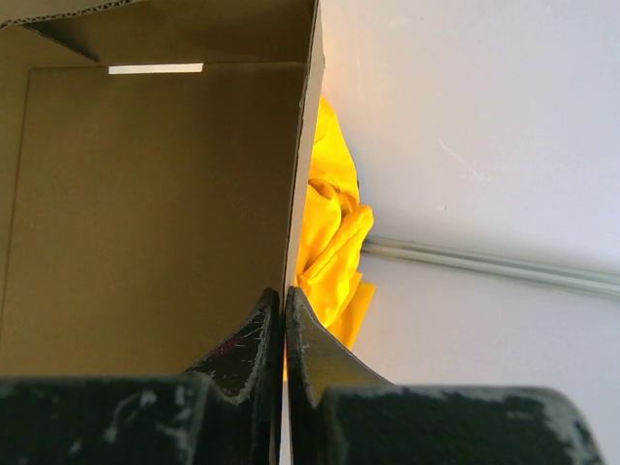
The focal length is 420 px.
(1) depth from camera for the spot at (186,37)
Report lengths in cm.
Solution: Approximately 19.0 cm.
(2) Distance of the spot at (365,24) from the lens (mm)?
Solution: Approximately 518 mm.
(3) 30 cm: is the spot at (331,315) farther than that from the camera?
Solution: Yes.
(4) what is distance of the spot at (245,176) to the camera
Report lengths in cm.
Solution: Approximately 20.1 cm.
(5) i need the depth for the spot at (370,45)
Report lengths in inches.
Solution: Approximately 21.1 in.
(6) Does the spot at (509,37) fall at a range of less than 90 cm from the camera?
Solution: Yes.
